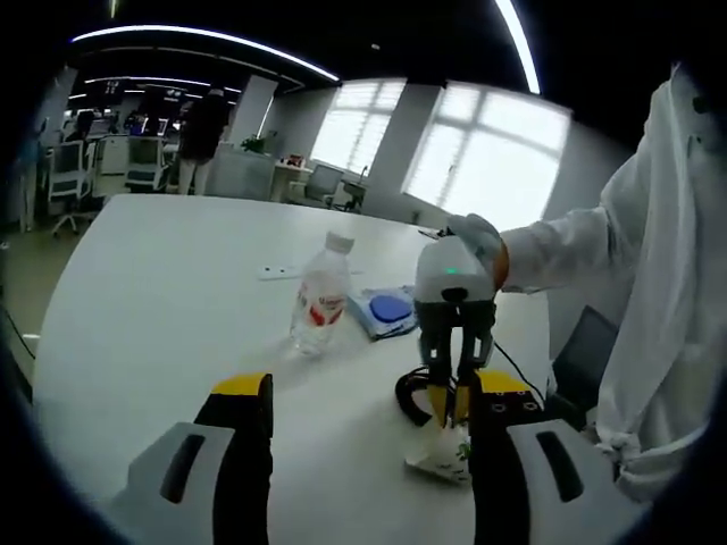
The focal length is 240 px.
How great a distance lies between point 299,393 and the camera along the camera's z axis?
25.2cm

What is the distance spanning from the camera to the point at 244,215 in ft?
2.36

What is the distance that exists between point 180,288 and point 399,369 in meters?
0.39

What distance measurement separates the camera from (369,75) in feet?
10.41

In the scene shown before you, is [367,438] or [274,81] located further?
[274,81]

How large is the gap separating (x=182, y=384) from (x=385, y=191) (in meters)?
3.21

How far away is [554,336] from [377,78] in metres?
4.45

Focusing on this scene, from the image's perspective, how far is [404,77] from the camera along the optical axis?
276.9 cm

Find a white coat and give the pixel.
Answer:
(659,284)

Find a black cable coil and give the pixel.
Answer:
(418, 394)

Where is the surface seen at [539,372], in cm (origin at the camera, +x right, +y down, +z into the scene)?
(44.0, 26.8, 46.7)

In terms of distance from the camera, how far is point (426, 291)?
8.30 inches

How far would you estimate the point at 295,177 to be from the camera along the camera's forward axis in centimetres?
325.7

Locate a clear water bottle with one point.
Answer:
(318, 305)

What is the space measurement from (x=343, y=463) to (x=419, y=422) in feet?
0.39

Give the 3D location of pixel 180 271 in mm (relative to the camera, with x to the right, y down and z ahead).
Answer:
(-351, 3, 339)

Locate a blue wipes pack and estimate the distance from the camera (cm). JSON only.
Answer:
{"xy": [386, 312], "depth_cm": 47.6}

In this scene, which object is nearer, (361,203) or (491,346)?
(491,346)

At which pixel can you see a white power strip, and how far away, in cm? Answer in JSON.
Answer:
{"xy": [270, 273], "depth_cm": 47.1}

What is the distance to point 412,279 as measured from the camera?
0.74 metres

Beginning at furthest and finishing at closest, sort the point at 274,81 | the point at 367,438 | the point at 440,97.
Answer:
the point at 274,81 > the point at 440,97 > the point at 367,438

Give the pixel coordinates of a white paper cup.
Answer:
(441, 451)

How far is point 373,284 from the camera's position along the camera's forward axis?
0.61 metres
